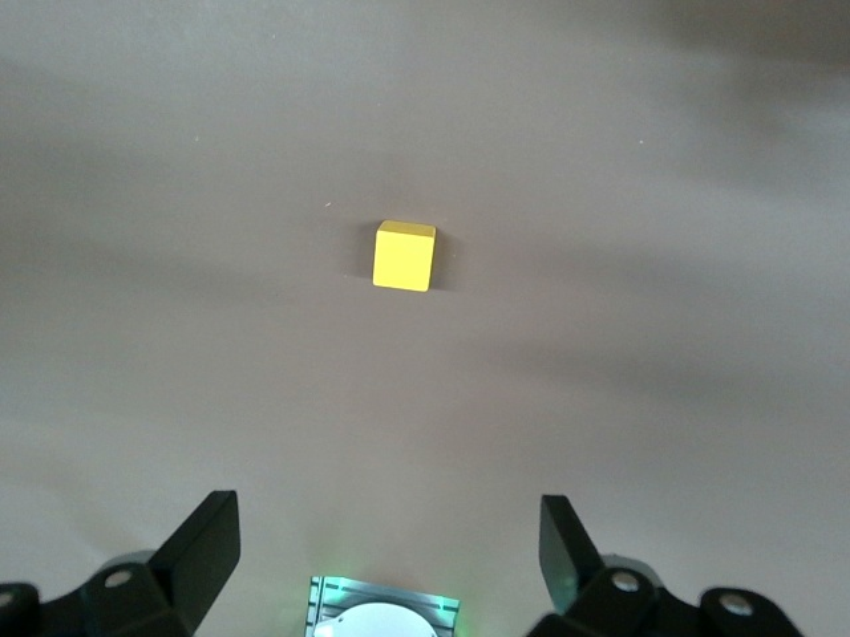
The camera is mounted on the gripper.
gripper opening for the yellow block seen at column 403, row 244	2 inches
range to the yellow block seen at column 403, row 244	17 inches
